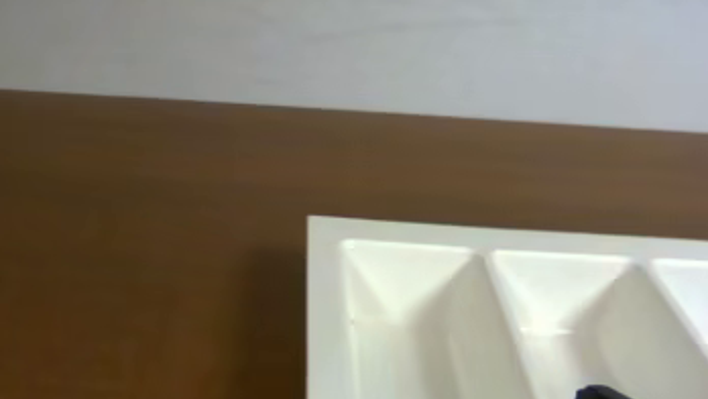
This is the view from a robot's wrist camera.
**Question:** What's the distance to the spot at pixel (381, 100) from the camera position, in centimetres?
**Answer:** The depth is 61.9 cm.

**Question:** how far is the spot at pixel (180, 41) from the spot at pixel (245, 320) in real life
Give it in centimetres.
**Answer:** Best guess: 31.5 cm.

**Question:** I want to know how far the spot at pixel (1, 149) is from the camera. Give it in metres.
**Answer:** It's roughly 0.492 m from the lens.

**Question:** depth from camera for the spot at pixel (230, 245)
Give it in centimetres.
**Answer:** Approximately 41.9 cm.

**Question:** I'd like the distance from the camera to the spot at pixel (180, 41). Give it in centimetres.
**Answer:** The spot at pixel (180, 41) sits about 57.6 cm away.

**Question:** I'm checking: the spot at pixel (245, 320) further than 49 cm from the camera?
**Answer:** No

